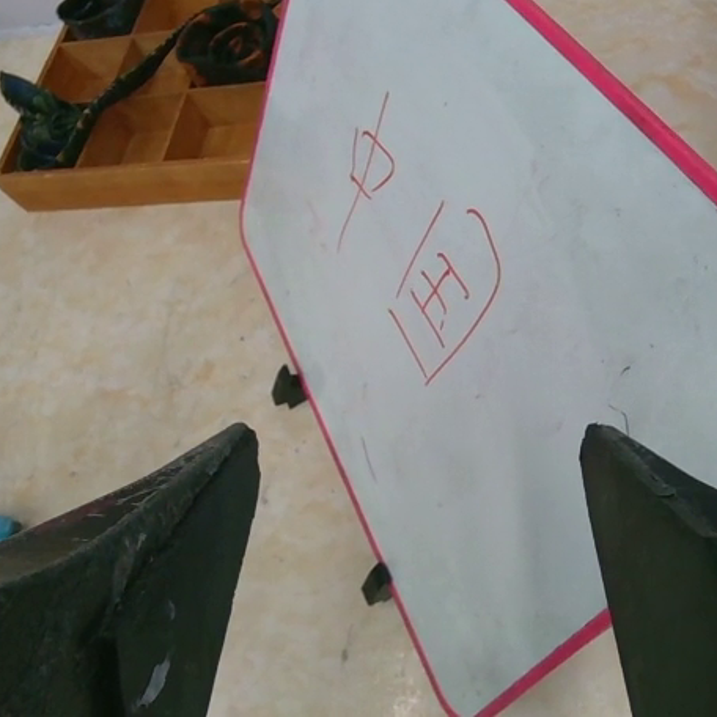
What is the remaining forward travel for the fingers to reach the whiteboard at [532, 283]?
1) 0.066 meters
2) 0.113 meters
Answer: 2) 0.113 meters
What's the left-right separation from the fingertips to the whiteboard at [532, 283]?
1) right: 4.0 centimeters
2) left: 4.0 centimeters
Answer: 1) right: 4.0 centimeters
